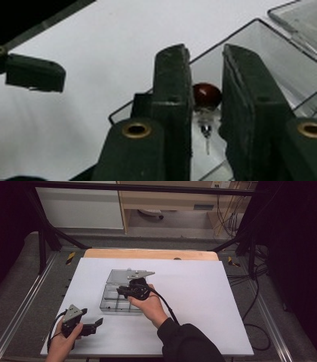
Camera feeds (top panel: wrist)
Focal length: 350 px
For the surface at (82, 37) versus the surface at (222, 21), closer to the camera is the surface at (222, 21).
Seen from the camera, the surface at (3, 88) lies at a depth of 13.4 inches.
The camera sees the surface at (97, 125) at a depth of 11.0 inches.
The distance of the surface at (82, 37) from the surface at (151, 7) is about 3.0 inches.
Seen from the camera, the surface at (200, 10) lies at a depth of 12.7 inches.
Seen from the camera, the surface at (151, 7) lies at a depth of 13.6 inches.
From the viewpoint of this photo, the surface at (271, 129) is 2.9 inches away.
